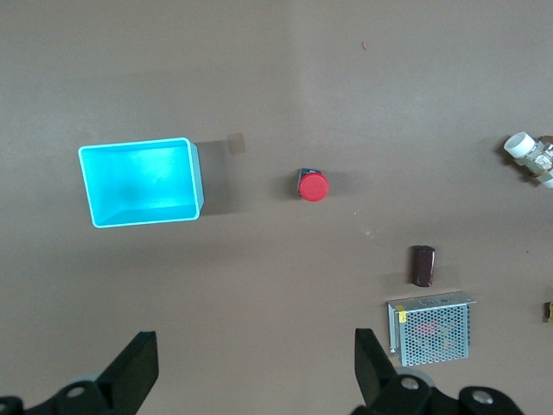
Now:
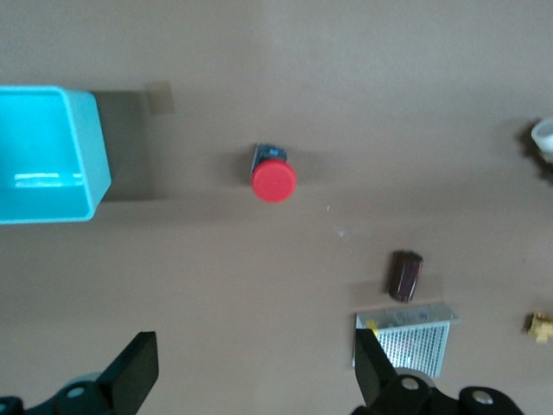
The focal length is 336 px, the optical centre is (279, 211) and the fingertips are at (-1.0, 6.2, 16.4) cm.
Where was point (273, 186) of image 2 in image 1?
[313, 189]
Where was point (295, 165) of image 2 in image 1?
[328, 179]
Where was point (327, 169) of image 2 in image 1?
[351, 183]
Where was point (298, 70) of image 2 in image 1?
[325, 118]
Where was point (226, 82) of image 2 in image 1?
[278, 130]
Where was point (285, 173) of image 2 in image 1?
[321, 180]
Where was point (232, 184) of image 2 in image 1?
[284, 198]
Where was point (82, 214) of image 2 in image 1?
[191, 216]
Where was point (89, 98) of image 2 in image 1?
[194, 146]
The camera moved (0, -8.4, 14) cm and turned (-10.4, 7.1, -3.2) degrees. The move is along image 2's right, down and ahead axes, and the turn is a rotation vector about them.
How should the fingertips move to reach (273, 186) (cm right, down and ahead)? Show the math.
Same point in image 1: (313, 189)
Lens distortion: small
Without the rotation = (313, 189) rotated by (10.4, -7.1, 3.2) degrees = (274, 127)
Shift in y = 127 - 186 = -59 px
Pixels from centre = 127 - 211 = -84 px
Depth = (focal length · move down - pixels from centre · move ahead) / shift = (336 · (-8.4) - (-84) · 14) / (-59) = (-2822.4 - (-1176)) / (-59) = -1646.4 / (-59) = 27.9 cm
Right of the camera = (x - centre x) · depth / focal length = (273 - 279) · 27.9 / 336 = -0.5 cm
Down from the camera = (y - centre y) · depth / focal length = (186 - 211) · 27.9 / 336 = -2.1 cm
Offset = (right, down, depth) - fingertips = (-0.5, -2.1, 27.9) - (-1.0, 6.2, 16.4) = (0.5, -8.3, 11.5) cm
Between the fingers? no
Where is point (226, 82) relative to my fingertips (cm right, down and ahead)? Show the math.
Same point in image 1: (278, 130)
Lens distortion: small
Without the rotation = (278, 130) rotated by (10.4, -7.1, 3.2) degrees = (241, 60)
Shift in y = 60 - 82 = -22 px
Pixels from centre = 60 - 211 = -151 px
Depth = (focal length · move down - pixels from centre · move ahead) / shift = (336 · (-8.4) - (-151) · 14) / (-22) = (-2822.4 - (-2114)) / (-22) = -708.4 / (-22) = 32.2 cm
Right of the camera = (x - centre x) · depth / focal length = (226 - 279) · 32.2 / 336 = -5.1 cm
Down from the camera = (y - centre y) · depth / focal length = (82 - 211) · 32.2 / 336 = -12.4 cm
Offset = (right, down, depth) - fingertips = (-5.1, -12.4, 32.2) - (-1.0, 6.2, 16.4) = (-4.1, -18.6, 15.8) cm
Between the fingers? no
